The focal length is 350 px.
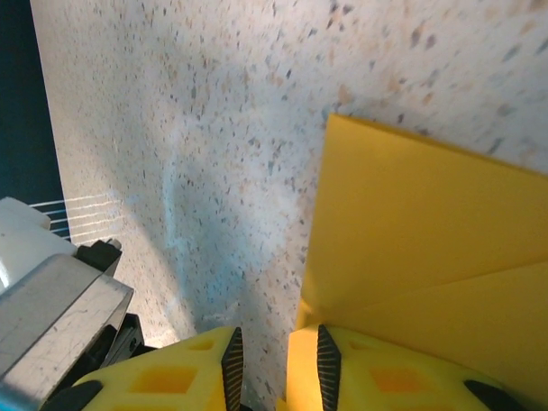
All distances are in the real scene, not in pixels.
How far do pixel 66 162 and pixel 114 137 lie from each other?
271 millimetres

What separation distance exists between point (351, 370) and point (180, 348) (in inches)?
1.41

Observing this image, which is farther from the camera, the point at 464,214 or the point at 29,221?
the point at 29,221

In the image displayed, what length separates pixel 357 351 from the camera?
0.241 ft

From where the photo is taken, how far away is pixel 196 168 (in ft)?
0.488

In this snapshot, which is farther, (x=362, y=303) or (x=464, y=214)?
(x=362, y=303)

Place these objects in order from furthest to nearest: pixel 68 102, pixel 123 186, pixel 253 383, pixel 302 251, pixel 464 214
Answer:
1. pixel 68 102
2. pixel 123 186
3. pixel 253 383
4. pixel 302 251
5. pixel 464 214

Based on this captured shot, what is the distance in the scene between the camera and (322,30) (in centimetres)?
8.2

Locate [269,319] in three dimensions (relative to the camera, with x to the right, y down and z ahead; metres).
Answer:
(-0.001, 0.041, 0.125)

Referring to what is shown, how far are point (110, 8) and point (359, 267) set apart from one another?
0.208 metres

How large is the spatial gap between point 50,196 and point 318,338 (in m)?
0.633

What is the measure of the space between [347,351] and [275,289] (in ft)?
0.156

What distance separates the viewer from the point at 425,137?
0.218 feet

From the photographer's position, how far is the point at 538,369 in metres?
0.056

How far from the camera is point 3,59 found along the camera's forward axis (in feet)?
1.607

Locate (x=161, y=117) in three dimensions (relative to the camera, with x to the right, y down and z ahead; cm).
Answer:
(-5.4, -4.2, 17.0)

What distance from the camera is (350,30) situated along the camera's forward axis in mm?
76

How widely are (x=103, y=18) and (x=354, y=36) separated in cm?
20.2

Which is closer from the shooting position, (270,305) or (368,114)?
(368,114)

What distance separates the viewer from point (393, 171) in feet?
0.231

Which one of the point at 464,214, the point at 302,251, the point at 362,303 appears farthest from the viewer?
the point at 302,251

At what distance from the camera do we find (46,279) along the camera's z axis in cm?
8.5

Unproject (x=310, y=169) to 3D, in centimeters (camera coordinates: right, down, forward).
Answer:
(1.0, -0.9, 9.4)
